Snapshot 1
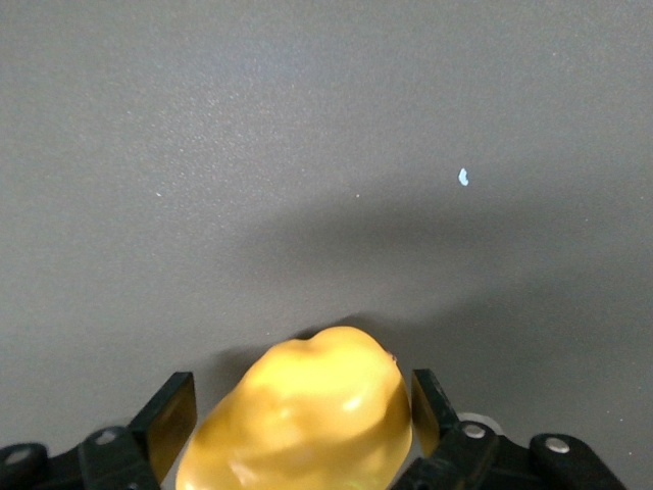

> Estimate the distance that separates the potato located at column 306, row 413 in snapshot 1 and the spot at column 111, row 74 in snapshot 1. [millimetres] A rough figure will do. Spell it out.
One hundred fifty-one millimetres
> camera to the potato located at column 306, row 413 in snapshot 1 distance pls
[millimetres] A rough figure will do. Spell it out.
One hundred thirty-three millimetres
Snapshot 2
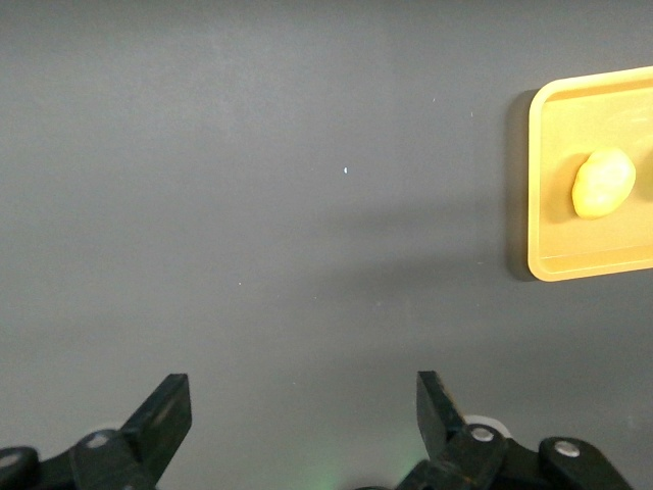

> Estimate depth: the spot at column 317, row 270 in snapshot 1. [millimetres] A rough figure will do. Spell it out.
One hundred sixty-nine millimetres
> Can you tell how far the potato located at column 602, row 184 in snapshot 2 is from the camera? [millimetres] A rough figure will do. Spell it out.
Four hundred ninety-four millimetres
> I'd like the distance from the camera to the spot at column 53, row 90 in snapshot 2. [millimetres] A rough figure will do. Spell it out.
Four hundred ninety millimetres
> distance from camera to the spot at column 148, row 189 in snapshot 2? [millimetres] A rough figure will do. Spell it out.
Five hundred twenty-eight millimetres
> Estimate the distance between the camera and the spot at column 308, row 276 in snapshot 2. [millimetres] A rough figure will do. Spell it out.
Five hundred sixty-eight millimetres
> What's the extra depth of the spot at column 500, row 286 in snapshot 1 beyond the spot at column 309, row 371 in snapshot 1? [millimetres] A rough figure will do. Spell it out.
Twenty-seven millimetres
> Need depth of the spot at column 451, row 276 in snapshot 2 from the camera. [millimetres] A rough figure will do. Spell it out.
Five hundred seventy-three millimetres
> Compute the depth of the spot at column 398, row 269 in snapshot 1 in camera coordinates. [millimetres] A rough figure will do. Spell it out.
One hundred sixty-eight millimetres
